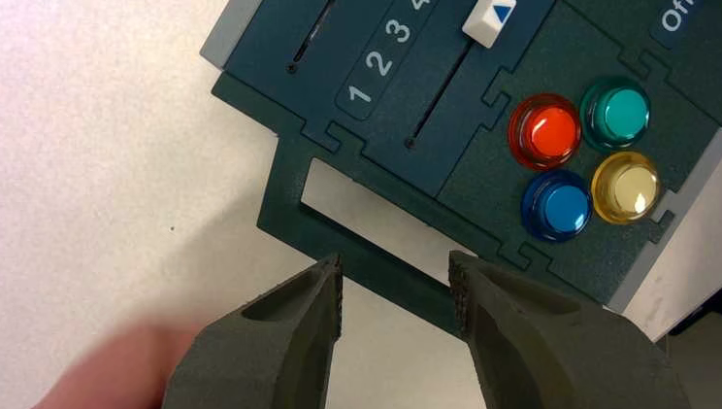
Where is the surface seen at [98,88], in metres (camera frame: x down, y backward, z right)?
(-0.064, -0.233, -0.145)

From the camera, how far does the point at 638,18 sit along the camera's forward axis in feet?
0.58

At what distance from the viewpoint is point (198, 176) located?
0.25 meters

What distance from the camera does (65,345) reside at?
0.829 ft

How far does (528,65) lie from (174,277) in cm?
22.4

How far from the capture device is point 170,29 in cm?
23.2

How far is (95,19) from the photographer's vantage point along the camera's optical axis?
0.23 metres

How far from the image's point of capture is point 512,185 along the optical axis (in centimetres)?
18.2

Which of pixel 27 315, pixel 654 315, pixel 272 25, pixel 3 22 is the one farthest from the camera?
pixel 654 315

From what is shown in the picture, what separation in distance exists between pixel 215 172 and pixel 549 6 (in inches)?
7.55

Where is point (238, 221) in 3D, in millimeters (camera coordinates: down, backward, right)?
(10, -254, -73)

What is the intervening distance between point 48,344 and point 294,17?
0.24 meters

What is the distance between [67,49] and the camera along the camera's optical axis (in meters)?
0.23

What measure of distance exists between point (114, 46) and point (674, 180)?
0.29 m

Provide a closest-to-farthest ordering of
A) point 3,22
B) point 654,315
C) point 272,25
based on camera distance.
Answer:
point 272,25 < point 3,22 < point 654,315

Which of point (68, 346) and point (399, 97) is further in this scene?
point (68, 346)

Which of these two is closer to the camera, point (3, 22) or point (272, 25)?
point (272, 25)

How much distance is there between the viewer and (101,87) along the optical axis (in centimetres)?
23.3

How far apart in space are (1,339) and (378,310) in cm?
22.3

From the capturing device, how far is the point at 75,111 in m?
0.23

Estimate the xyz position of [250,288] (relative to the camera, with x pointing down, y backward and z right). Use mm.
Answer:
(51, -261, -68)

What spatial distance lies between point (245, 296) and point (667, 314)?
0.981ft

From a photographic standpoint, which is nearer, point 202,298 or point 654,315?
point 202,298
